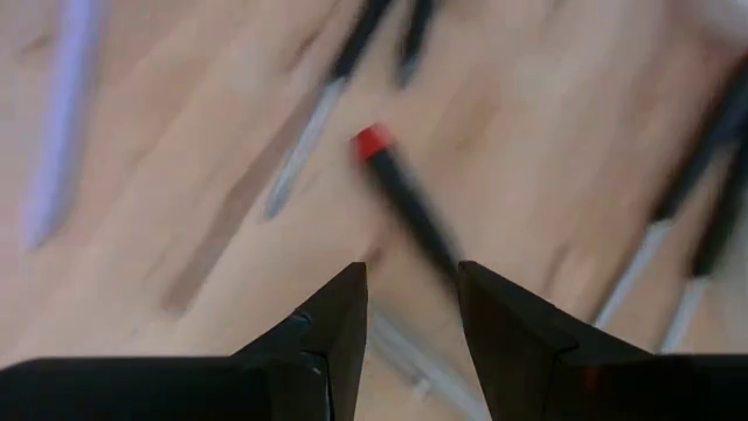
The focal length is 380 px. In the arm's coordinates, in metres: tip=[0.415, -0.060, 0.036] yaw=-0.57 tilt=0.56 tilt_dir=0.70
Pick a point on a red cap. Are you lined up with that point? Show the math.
Red cap: at (373, 142)
Going straight down, the gripper lands at: (385, 281)
Offset right in the image ≈ -0.007 m
Offset up in the image ≈ 0.051 m
Image right, in the arm's axes = (cos(yaw), sin(yaw)) = (cos(-0.57), sin(-0.57)) = (0.842, -0.540)
Image up, in the arm's axes = (-sin(yaw), cos(yaw)) = (0.540, 0.842)
Move = offset right × image right + offset up × image up = -0.007 × (0.842, -0.540) + 0.051 × (0.540, 0.842) = (0.022, 0.047) m
New position = tip + move = (0.415, -0.060) + (0.022, 0.047) = (0.437, -0.013) m
Length of the move = √(0.022² + 0.047²) = 0.052 m
Lined up (within 0.02 m)? 0.052 ≥ 0.02, so no
